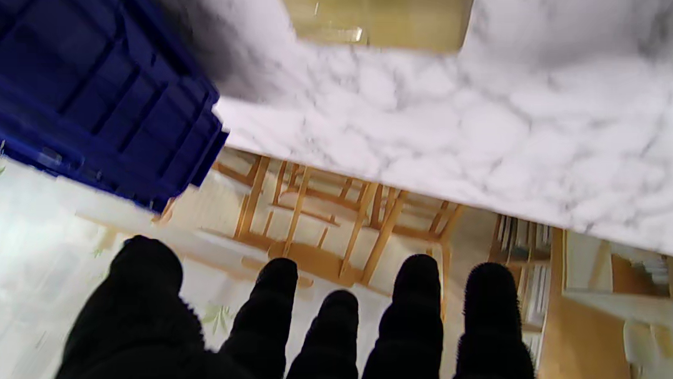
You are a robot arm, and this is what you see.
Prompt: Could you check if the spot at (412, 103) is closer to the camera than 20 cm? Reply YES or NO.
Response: NO

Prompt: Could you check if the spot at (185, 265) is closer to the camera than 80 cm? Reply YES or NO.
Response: YES

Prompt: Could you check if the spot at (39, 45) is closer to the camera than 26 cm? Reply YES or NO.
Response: YES

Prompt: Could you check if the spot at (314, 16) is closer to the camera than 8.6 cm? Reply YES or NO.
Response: NO

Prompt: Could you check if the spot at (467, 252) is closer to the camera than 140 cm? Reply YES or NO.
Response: YES

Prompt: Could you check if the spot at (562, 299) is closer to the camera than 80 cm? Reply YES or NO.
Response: YES

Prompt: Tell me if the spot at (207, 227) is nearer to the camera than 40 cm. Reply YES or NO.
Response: NO

